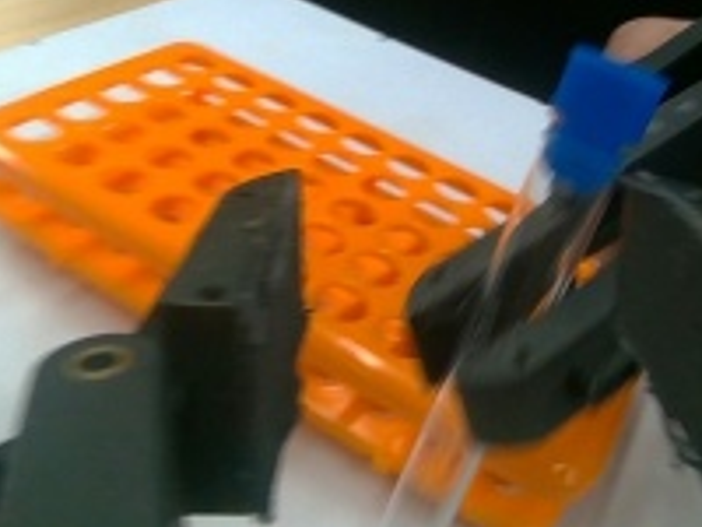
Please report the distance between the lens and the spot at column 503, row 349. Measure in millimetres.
Roughly 128 millimetres.
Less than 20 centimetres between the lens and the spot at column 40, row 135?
Nope
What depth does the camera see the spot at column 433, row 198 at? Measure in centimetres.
Its depth is about 29.5 centimetres.
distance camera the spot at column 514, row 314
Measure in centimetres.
Roughly 13.1 centimetres.
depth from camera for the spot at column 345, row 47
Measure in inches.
19.8 inches from the camera.
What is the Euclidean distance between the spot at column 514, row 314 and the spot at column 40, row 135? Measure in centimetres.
Roughly 21.5 centimetres.
